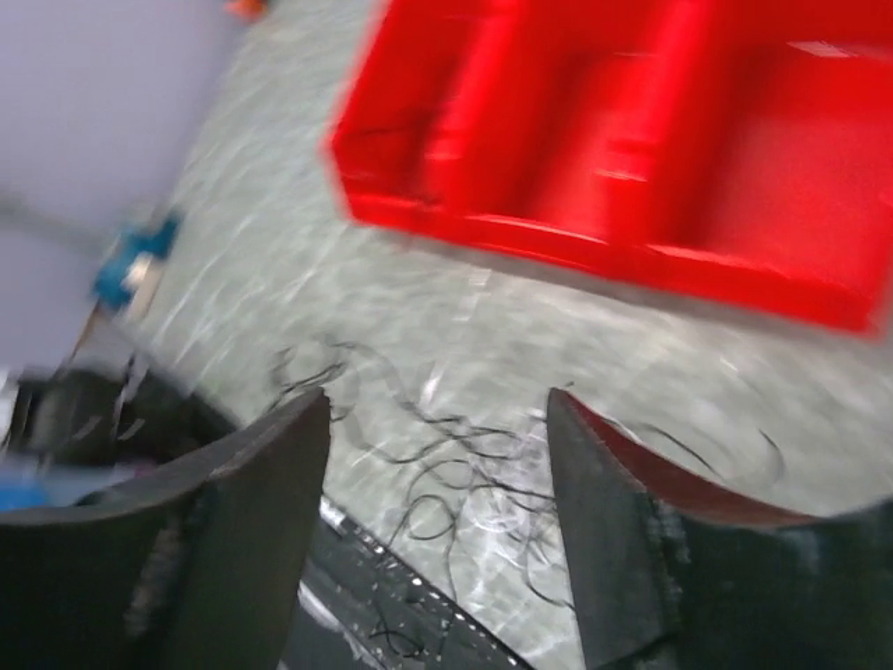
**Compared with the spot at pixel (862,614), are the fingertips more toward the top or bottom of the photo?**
top

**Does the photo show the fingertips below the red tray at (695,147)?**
yes

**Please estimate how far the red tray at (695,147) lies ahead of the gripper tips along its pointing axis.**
7.9 inches

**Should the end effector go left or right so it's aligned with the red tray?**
right

